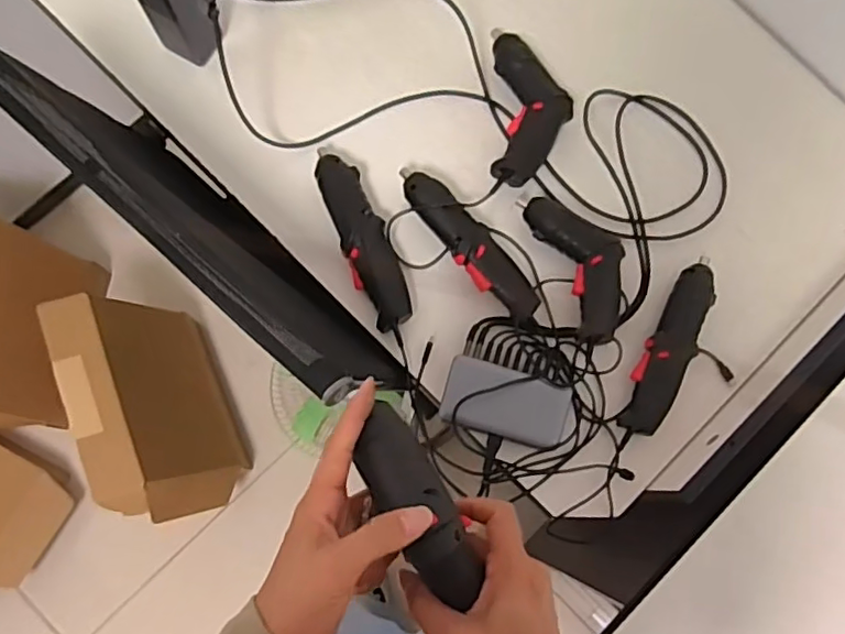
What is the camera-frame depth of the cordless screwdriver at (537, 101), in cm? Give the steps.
Edge pixels: (515, 33), (514, 187)
True size across the view ≈ 17.5 cm
Size in pixels = √((515 - 514)² + (187 - 33)²) = 154 px
Focal length ≈ 650 px
Depth = focal length × true size / size in pixels = 650 × 17.5 / 154 = 73.9 cm
